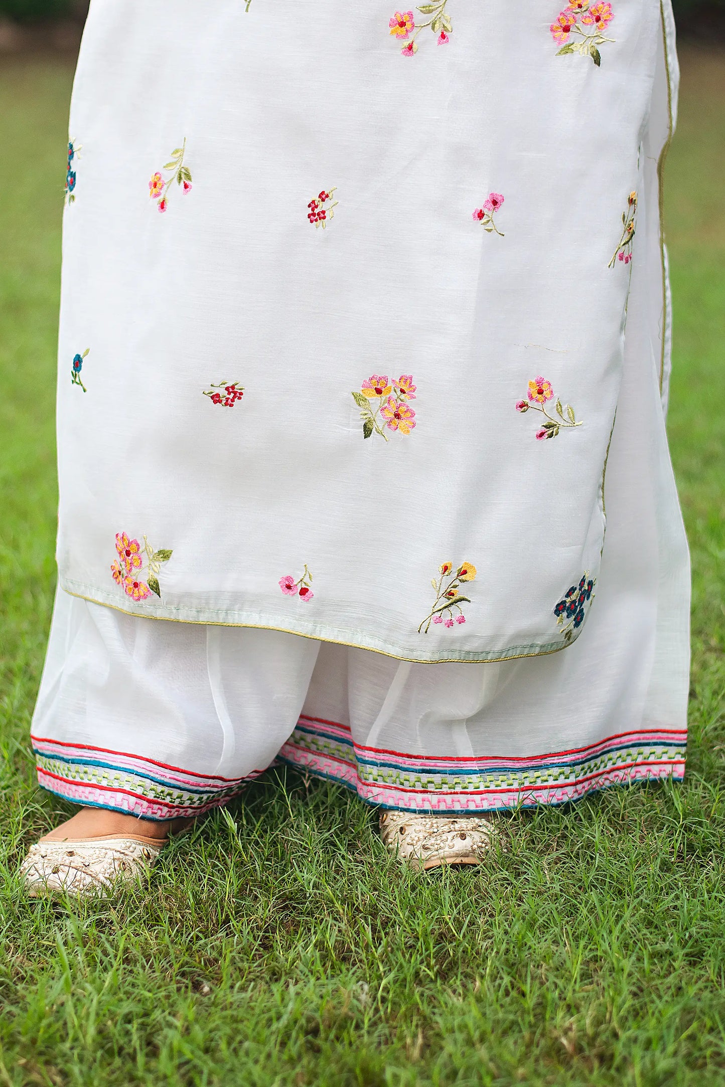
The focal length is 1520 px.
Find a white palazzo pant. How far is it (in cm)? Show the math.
Location: (381, 704)
Opposite edges: (38, 753), (685, 634)
Apparent size = √((685 - 38)² + (753 - 634)²) = 658 px
Actual size ≈ 69.6 cm
Depth = focal length · actual size / apparent size = 1520 · 69.6 / 658 = 160.8 cm
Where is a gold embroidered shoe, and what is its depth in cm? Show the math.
Location: (87, 864)
Opposite edges: (21, 874), (160, 851)
Apparent size = √((160 - 21)² + (874 - 851)²) = 141 px
Actual size ≈ 14.2 cm
Depth = focal length · actual size / apparent size = 1520 · 14.2 / 141 = 153.1 cm
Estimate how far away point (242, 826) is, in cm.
162.7
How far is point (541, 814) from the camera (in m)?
1.631
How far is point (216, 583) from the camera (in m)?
1.499
